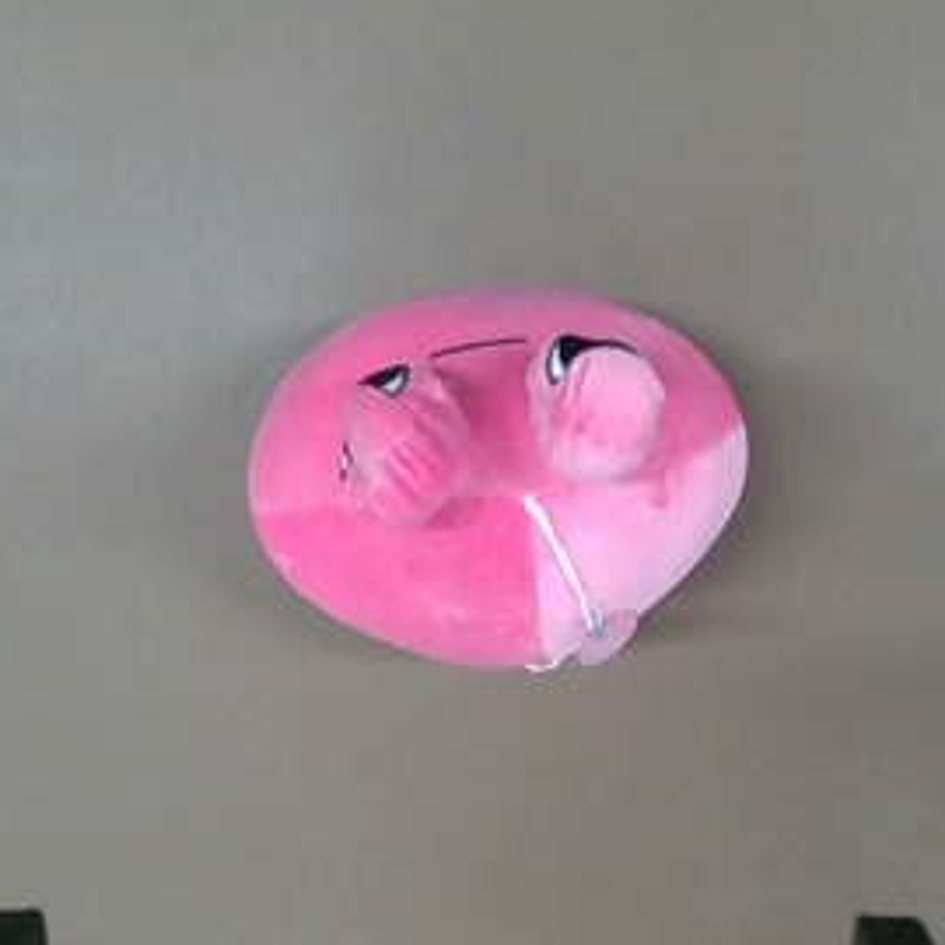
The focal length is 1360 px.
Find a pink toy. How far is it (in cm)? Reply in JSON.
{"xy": [491, 477], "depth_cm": 45.6}
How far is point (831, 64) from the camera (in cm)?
58.0
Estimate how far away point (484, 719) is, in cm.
61.1
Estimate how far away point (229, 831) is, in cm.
61.9
